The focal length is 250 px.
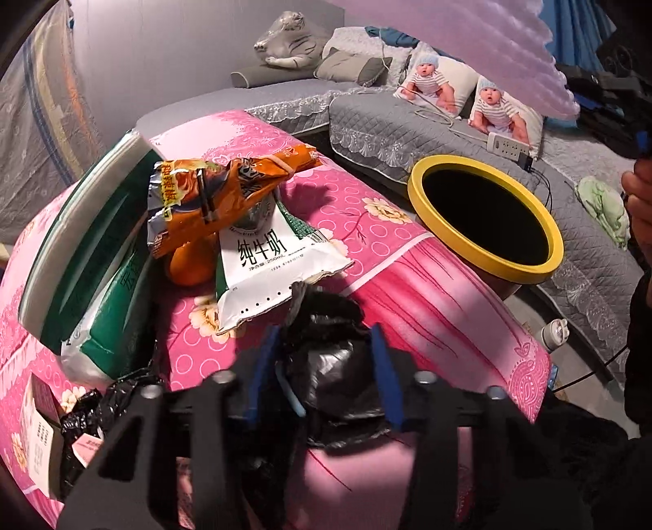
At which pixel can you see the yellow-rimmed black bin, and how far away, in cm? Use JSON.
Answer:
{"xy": [484, 212], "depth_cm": 41.2}

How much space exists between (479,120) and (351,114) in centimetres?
63.1

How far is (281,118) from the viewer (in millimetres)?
987

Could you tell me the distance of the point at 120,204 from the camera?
0.115 meters

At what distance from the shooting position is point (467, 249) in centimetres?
24.5

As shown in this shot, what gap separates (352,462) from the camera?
99 millimetres

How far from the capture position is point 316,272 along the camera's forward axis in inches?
5.52

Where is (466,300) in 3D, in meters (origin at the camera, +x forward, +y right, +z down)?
(0.164, 0.104, 0.027)

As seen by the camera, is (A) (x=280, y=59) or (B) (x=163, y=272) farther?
(A) (x=280, y=59)

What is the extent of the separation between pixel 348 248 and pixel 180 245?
12.2cm

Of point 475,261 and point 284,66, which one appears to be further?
point 284,66

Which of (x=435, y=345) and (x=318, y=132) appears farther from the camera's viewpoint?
(x=318, y=132)

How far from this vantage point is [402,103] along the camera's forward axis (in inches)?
39.68

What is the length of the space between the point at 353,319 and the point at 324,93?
1.365 meters

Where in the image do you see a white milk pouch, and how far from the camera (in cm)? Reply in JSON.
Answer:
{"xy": [265, 269], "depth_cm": 14.1}

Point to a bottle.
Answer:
(553, 332)

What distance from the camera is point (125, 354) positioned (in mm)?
106

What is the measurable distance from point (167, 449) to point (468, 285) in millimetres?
207

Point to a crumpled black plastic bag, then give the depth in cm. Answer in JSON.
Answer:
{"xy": [333, 367], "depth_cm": 10.3}

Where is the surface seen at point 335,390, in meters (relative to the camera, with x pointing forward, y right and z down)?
(0.099, 0.004, 0.054)

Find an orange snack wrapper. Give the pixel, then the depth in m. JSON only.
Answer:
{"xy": [212, 196], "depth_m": 0.134}

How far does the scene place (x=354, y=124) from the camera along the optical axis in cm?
100.9

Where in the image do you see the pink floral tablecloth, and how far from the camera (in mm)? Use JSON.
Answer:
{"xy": [427, 294], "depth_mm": 165}
